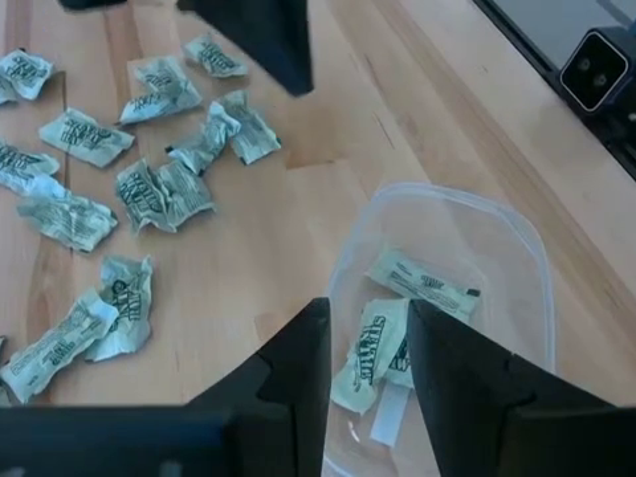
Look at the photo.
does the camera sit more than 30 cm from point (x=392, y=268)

no

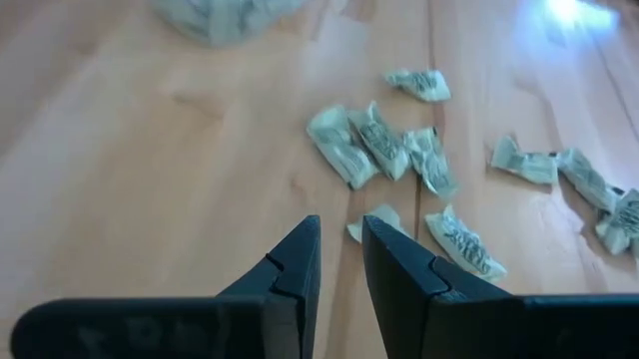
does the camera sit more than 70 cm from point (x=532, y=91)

no

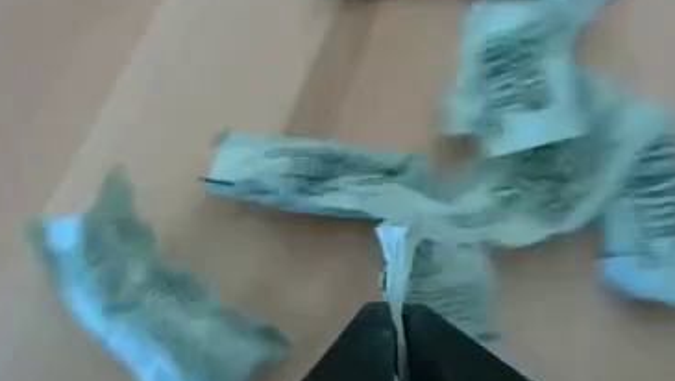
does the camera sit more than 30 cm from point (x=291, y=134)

no

